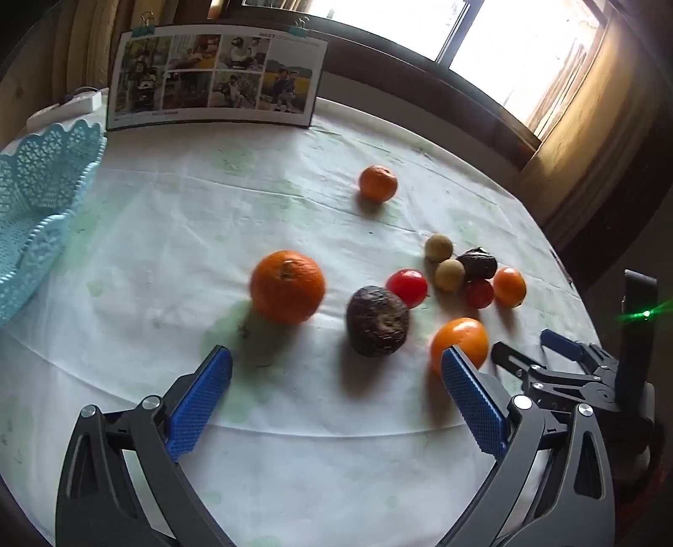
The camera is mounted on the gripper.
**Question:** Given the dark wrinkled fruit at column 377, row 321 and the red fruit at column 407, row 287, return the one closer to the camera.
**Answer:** dark wrinkled fruit

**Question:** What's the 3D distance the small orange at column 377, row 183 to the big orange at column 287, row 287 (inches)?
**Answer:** 6.4

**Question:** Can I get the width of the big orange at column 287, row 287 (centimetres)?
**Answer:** 3.7

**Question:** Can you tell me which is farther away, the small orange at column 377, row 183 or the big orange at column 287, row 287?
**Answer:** small orange

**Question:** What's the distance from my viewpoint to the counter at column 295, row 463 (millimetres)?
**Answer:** 94

